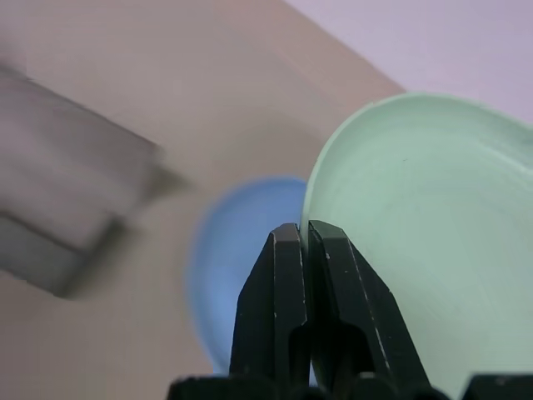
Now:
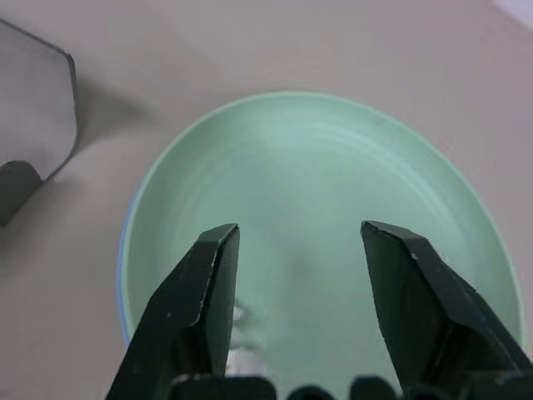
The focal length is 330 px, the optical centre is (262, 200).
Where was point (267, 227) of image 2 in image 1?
hidden
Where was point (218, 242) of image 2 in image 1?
on the gripper
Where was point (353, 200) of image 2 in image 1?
hidden
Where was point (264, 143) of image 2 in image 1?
[263, 201]
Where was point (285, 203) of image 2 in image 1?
hidden
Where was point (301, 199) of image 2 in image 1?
hidden
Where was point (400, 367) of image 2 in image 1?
on the gripper
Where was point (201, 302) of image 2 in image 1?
on the gripper
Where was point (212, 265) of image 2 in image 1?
on the gripper
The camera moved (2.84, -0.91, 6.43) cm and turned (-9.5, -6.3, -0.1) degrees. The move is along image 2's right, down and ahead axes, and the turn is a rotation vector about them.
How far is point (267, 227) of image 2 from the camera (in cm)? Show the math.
Same point in image 1: hidden, so can't triangulate
Depth by eye ≈ 17.7 cm
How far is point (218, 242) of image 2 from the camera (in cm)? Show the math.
Same point in image 1: it moves with the camera, so can't triangulate
Depth by eye ≈ 8.1 cm
